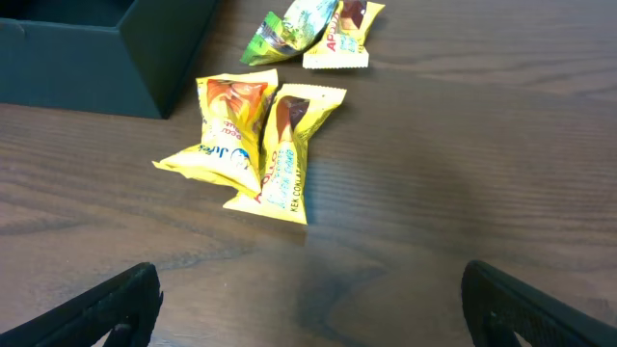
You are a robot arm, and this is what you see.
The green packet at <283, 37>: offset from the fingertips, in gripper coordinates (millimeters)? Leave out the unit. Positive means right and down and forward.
[-19, -66, 208]

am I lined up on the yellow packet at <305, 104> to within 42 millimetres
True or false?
True

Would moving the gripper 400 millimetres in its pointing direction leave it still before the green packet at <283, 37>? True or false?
False

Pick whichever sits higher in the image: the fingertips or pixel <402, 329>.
The fingertips

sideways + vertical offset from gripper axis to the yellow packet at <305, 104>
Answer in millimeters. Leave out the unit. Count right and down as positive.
[-1, -23]

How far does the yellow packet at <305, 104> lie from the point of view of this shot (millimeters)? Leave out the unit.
220

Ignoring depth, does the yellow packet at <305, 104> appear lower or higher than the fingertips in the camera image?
Higher

